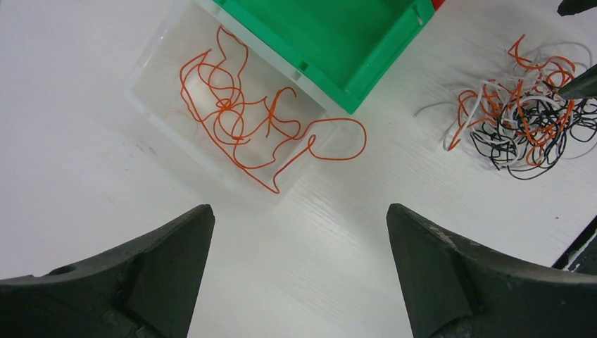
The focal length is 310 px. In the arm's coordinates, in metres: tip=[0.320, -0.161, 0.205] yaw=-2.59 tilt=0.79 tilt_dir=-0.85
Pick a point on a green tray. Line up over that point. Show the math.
Green tray: at (341, 38)
Where the gripper would land: (330, 169)
Gap right in the image ≈ 0.012 m
Gap up in the image ≈ 0.137 m
Image right, in the arm's axes = (cos(yaw), sin(yaw)) = (cos(-2.59), sin(-2.59)) = (-0.852, -0.524)
Image up, in the arm's axes = (-sin(yaw), cos(yaw)) = (0.524, -0.852)
Move = gap right * image right + gap up * image up = 0.012 * (-0.852, -0.524) + 0.137 * (0.524, -0.852) = (0.062, -0.123) m
New position = tip + move = (0.320, -0.161) + (0.062, -0.123) = (0.382, -0.284) m
Length of the move = sqrt(0.062^2 + (-0.123)^2) = 0.138 m
Lined up to begin with (within 0.02 m)? 0.138 >= 0.02, so no
